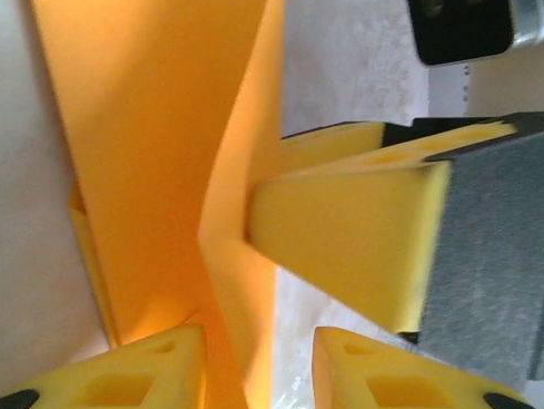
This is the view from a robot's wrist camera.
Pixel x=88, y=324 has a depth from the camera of 9.5 cm.
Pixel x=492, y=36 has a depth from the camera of 13.1 cm.
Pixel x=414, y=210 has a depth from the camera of 8.0 cm.
